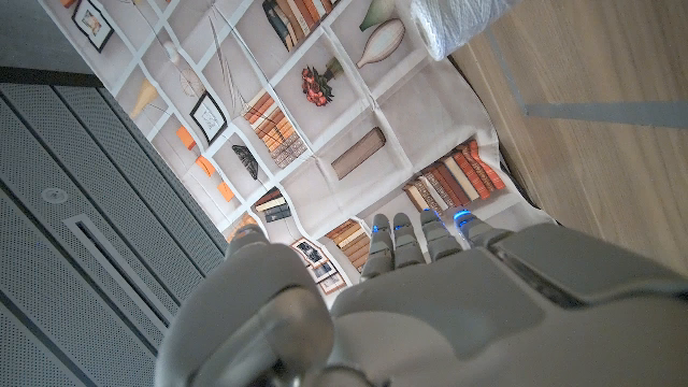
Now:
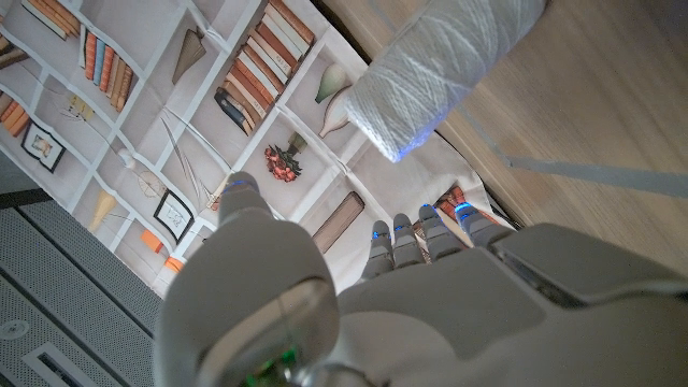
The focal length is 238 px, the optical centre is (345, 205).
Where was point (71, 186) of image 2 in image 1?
[117, 70]
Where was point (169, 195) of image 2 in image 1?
[206, 96]
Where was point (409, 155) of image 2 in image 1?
[437, 100]
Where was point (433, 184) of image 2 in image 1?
[453, 133]
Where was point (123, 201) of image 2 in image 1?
[163, 94]
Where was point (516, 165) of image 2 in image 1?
[531, 113]
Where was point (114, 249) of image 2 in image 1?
[151, 139]
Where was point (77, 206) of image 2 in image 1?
[121, 91]
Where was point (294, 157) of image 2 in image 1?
[328, 82]
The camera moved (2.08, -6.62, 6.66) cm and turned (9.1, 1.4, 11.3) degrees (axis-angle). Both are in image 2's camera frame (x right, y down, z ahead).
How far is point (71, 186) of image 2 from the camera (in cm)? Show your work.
Match in image 1: (117, 70)
Lens distortion: small, but non-square pixels can throw off triangulation
Depth by eye ~ 68.7 cm
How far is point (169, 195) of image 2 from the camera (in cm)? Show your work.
Match in image 1: (206, 96)
Lens distortion: small, but non-square pixels can throw off triangulation
Depth by eye ~ 64.2 cm
